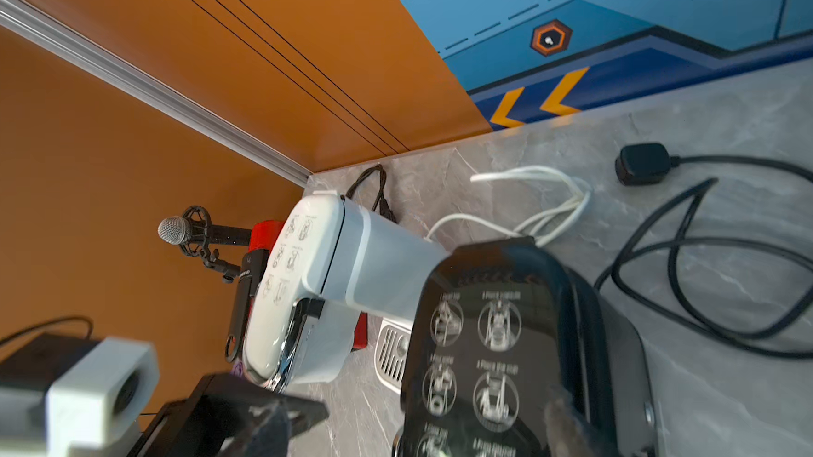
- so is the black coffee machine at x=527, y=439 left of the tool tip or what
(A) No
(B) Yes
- (A)
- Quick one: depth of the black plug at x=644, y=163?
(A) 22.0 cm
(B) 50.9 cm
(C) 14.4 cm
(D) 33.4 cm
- (D)
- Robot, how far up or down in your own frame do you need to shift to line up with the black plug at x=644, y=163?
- 0.8 cm up
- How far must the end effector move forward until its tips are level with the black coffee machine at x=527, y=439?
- 2.2 cm
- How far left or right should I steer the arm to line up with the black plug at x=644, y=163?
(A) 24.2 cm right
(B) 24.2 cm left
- (A)
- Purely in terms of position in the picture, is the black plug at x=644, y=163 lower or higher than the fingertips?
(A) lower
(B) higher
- (B)
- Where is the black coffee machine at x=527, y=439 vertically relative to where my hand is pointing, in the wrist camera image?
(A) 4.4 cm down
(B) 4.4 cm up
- (A)
